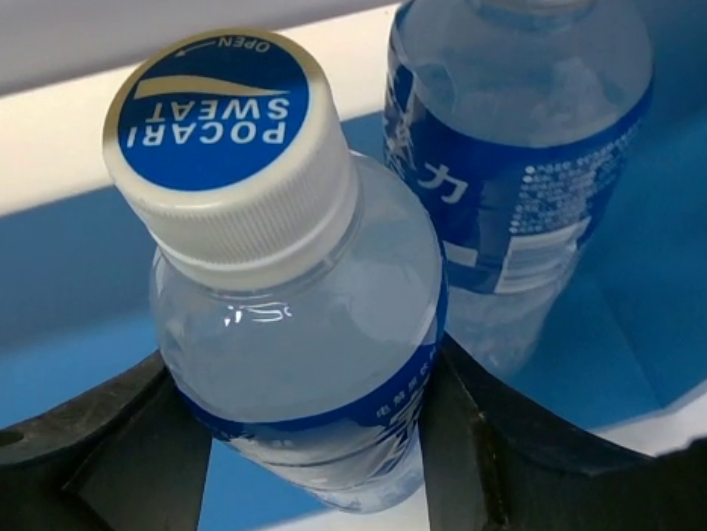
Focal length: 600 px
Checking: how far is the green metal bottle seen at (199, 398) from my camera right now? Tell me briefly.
I can't see the green metal bottle here.
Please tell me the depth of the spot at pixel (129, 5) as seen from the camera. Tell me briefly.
I'd estimate 35.9 cm.
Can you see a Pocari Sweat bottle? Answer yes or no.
Yes.
